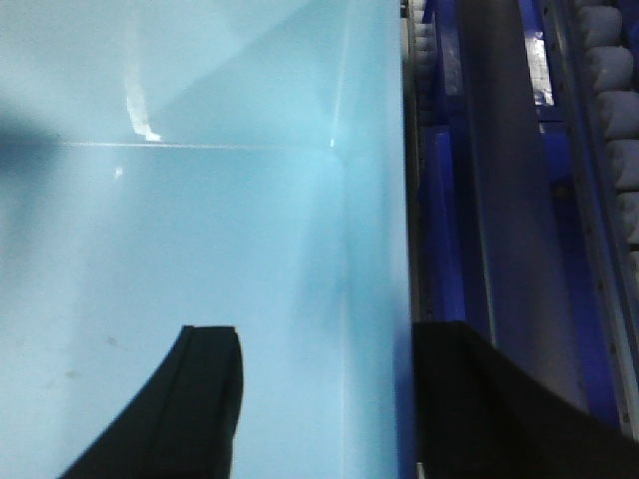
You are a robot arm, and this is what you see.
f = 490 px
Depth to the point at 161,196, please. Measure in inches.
Approximately 8.8 inches.
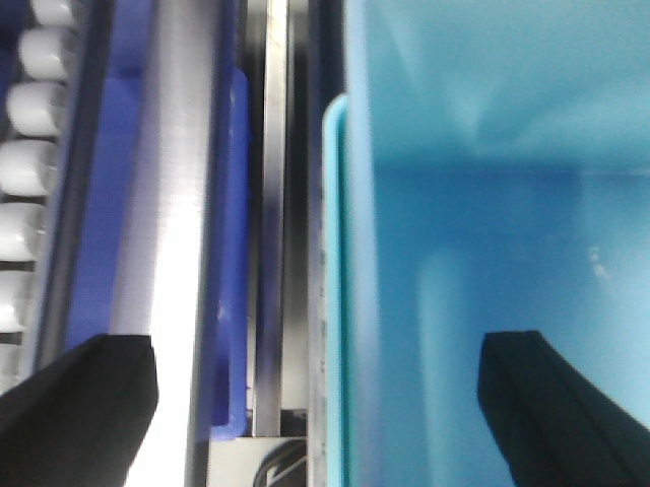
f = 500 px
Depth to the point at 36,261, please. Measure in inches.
Approximately 9.8 inches.
